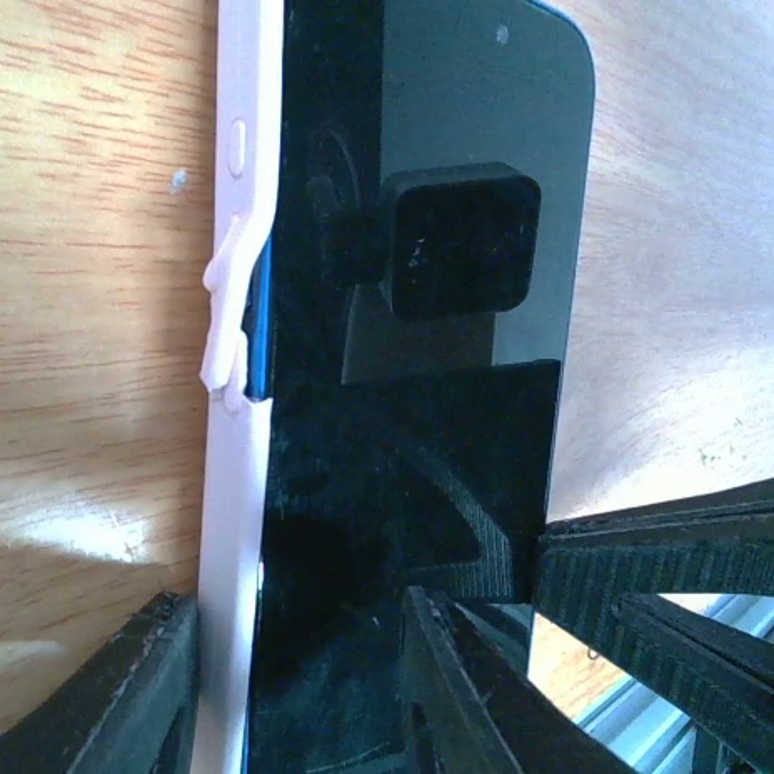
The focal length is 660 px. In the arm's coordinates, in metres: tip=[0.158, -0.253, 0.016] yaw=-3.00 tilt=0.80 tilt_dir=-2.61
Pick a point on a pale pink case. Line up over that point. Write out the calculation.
Pale pink case: at (252, 24)
Spot straight below the gripper: (296, 624)
Offset right in the picture ≈ -0.006 m
Offset up in the picture ≈ 0.082 m
Picture right, in the arm's axes = (cos(yaw), sin(yaw)) = (cos(-3.00), sin(-3.00)) = (-0.990, -0.141)
Picture up, in the arm's axes = (-sin(yaw), cos(yaw)) = (0.141, -0.990)
Move = offset right · picture right + offset up · picture up = -0.006 · (-0.990, -0.141) + 0.082 · (0.141, -0.990) = (0.018, -0.080) m
Goal = tip + move = (0.158, -0.253) + (0.018, -0.080) = (0.176, -0.333) m
Distance to move = √(0.018² + (-0.080)²) = 0.082 m
Lined up before the move (within 0.02 m)? 0.082 ≥ 0.02, so no
